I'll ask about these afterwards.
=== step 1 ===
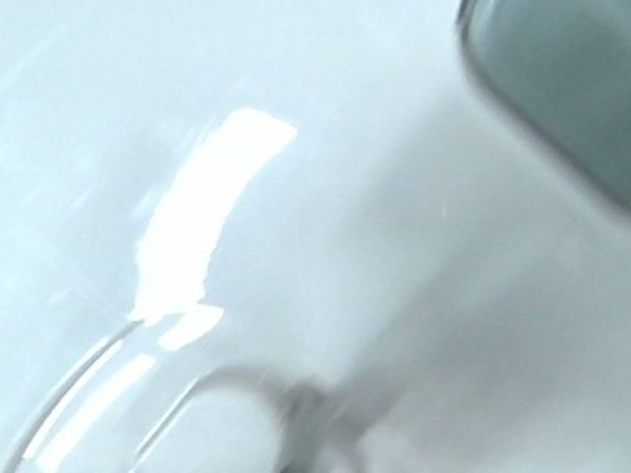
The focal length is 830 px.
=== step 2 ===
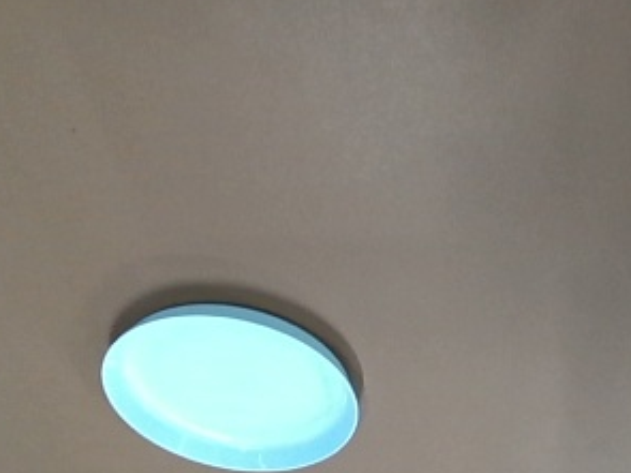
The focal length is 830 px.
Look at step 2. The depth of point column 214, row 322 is 56.0 cm.
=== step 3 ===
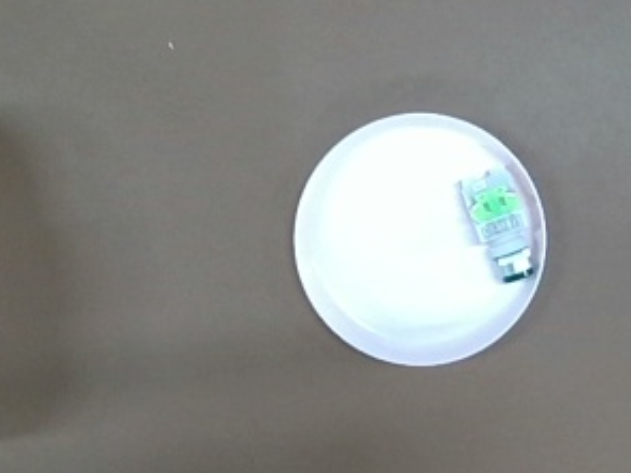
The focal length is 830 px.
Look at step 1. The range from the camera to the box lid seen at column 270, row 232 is 18.3 cm.
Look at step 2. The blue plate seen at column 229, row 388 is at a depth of 62.0 cm.
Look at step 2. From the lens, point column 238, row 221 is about 50.9 cm away.
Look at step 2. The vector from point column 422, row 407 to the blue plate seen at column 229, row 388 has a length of 14.4 cm.
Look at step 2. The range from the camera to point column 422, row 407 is 60.7 cm.
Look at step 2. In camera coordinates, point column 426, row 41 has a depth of 40.9 cm.
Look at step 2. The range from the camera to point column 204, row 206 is 50.6 cm.
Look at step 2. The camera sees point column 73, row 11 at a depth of 43.4 cm.
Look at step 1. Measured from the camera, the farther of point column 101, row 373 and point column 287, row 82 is point column 101, row 373.
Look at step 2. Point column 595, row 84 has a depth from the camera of 40.6 cm.
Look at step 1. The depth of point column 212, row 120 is 17.8 cm.
